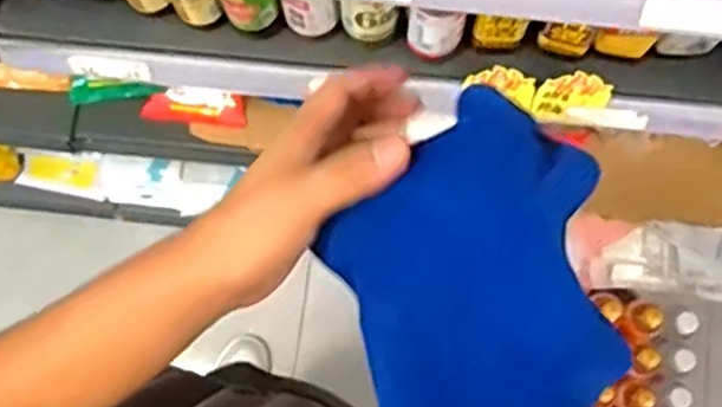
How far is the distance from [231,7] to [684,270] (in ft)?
3.00

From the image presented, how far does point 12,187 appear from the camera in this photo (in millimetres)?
1414

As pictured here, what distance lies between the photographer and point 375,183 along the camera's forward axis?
1.202 ft

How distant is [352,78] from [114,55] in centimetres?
59.0

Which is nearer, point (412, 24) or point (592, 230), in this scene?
point (412, 24)

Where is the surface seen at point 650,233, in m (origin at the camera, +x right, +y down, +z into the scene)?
(0.490, 0.051, 1.343)

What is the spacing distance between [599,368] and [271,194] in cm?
17.0

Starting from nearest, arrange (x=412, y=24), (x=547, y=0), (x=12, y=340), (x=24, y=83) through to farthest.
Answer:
(x=12, y=340), (x=547, y=0), (x=412, y=24), (x=24, y=83)

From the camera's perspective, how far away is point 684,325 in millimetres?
1325

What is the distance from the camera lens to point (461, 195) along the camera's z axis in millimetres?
369

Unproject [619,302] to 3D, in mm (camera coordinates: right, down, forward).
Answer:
(431, 164, 1319)

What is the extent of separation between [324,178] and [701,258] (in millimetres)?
1144

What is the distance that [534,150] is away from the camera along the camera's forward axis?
38.7 cm

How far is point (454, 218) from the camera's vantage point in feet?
1.22

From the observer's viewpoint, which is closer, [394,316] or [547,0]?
[394,316]

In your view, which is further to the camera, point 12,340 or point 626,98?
point 626,98

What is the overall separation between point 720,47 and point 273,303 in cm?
87.4

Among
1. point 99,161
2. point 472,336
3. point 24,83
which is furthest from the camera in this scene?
point 99,161

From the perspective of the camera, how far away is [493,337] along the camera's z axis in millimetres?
362

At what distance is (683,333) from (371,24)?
2.700ft

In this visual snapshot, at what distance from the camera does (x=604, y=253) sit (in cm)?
134.9

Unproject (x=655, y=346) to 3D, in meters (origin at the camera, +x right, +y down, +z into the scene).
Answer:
(0.504, 0.244, 1.357)

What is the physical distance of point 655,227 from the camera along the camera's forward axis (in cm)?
134.1
